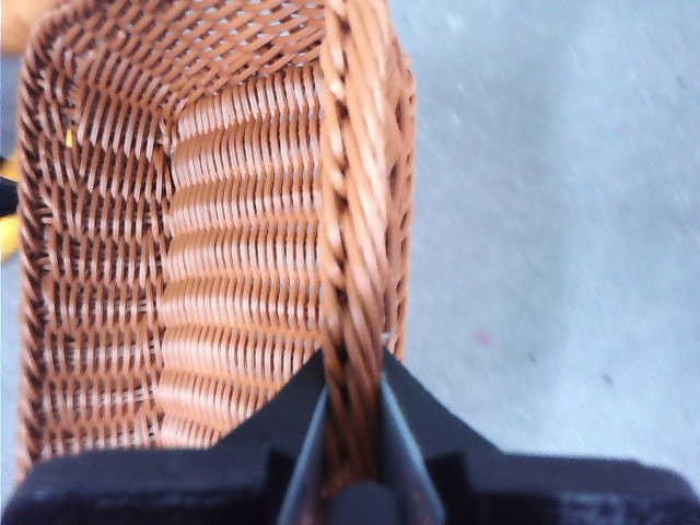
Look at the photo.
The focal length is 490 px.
For my depth test, please say which of the spot at pixel (594,335) and the spot at pixel (222,291) is the farther object.
the spot at pixel (594,335)

Along the viewing direction, how far away is the spot at pixel (505,207)? Round it.
It's 38 cm away.

Please tell me the depth of the spot at pixel (83,496) as seen from the camera. Round it.
Depth: 5 cm.

camera to the spot at pixel (151,432) distance pls
Round it.
21 cm, roughly.

How far does the spot at pixel (505,207) sit from the spot at pixel (77,431)? Round it.
Just about 31 cm.

Between the spot at pixel (151,432) and the spot at pixel (225,82), what's the distance? Round it.
About 15 cm, straight-line.

So how far away from us is the spot at pixel (77,431) in this picture? Round it.
About 20 cm from the camera.

